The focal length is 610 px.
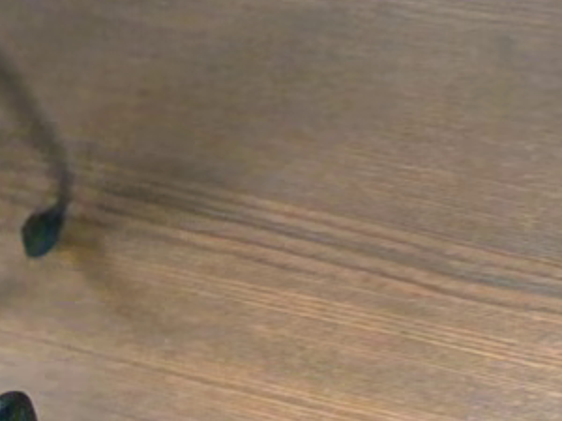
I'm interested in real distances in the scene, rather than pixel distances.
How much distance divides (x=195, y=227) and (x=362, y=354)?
4.67 inches

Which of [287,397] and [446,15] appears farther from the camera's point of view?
[446,15]

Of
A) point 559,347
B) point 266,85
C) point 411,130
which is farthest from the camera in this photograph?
point 266,85

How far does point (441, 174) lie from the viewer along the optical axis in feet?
1.123

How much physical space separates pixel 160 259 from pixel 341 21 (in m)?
0.186

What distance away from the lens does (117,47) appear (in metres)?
0.405

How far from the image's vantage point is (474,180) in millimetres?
338

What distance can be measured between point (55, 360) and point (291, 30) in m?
0.240

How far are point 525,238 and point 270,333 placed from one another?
14.8 centimetres

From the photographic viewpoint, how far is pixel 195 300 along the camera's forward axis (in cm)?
34.0

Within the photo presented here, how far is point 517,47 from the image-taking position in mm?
362

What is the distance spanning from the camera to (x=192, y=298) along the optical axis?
0.341 m

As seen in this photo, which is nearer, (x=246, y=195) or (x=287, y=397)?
(x=287, y=397)

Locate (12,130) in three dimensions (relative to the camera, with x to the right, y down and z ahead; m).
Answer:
(-0.166, -0.050, 0.395)

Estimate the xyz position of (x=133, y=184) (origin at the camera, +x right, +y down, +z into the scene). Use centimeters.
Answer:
(-8.6, -1.5, 37.0)

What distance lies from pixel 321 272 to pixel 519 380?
11.8 centimetres

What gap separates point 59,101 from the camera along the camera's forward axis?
15.64 inches

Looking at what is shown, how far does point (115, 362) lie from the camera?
0.336 m

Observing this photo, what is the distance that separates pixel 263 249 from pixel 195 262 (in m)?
0.039

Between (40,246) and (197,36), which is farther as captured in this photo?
(197,36)

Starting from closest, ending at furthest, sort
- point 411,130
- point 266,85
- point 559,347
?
point 559,347
point 411,130
point 266,85

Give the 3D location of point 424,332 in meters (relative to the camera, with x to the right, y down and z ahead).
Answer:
(0.076, 0.064, 0.315)

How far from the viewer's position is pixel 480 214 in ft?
1.087
